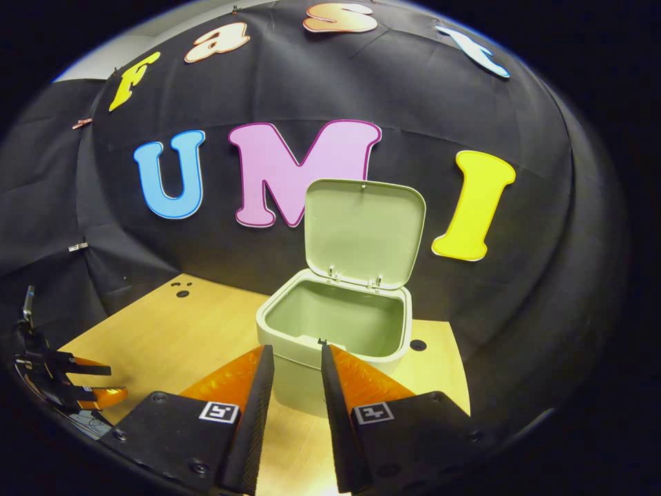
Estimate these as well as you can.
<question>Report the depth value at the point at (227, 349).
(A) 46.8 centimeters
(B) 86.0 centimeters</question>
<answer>A</answer>
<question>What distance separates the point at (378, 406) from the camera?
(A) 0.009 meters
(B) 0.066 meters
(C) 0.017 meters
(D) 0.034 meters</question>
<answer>B</answer>
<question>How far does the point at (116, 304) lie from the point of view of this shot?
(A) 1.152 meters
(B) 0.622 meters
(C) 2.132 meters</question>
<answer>B</answer>
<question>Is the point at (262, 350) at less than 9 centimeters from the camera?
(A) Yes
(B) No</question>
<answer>B</answer>
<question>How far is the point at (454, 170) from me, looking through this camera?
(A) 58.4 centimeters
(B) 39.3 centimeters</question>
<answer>B</answer>
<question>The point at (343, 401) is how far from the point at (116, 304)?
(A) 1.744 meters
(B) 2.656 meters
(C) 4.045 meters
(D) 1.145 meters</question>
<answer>D</answer>
